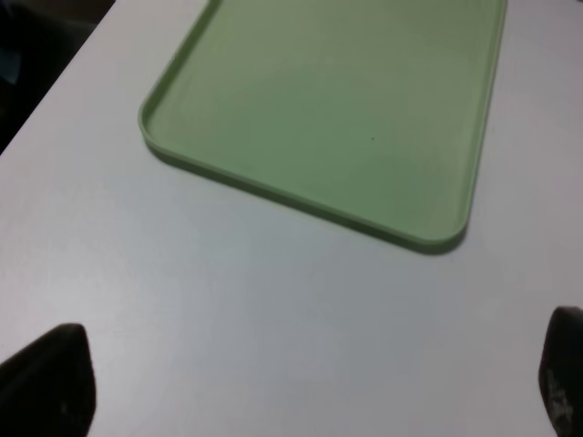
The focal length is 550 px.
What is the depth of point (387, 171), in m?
0.430
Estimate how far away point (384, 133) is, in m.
0.450
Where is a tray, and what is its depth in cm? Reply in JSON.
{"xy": [337, 101], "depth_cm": 46.1}
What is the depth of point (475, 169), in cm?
43.4
